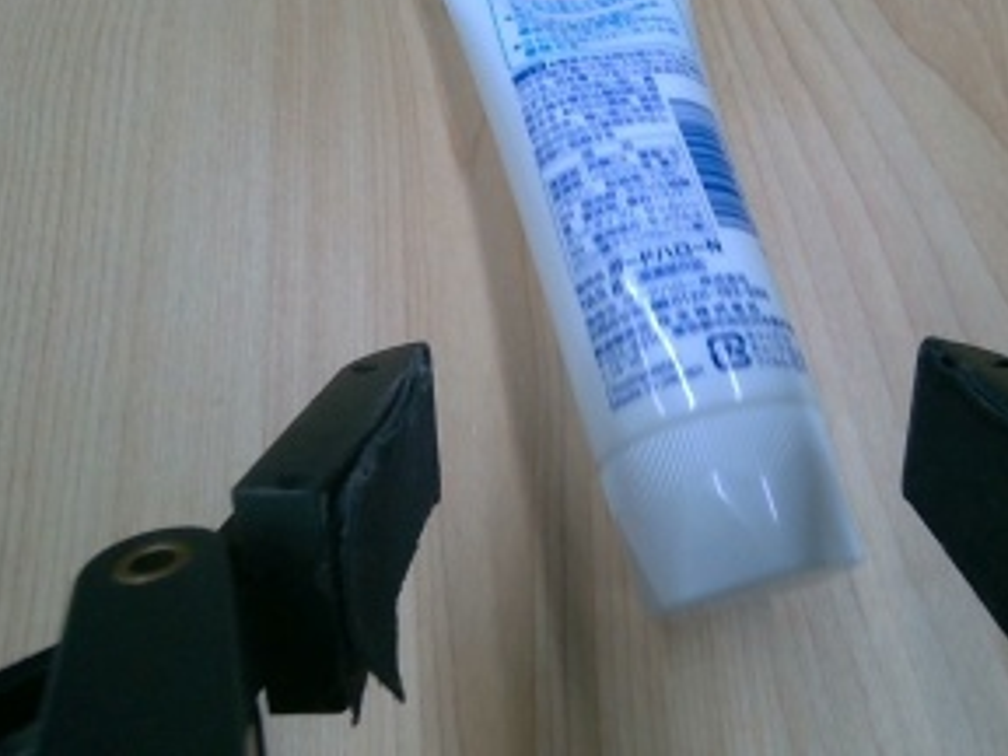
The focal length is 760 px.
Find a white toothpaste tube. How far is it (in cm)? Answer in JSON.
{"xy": [568, 12], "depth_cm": 15.6}
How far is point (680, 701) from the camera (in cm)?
13.6
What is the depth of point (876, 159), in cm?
18.1
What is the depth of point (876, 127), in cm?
18.4
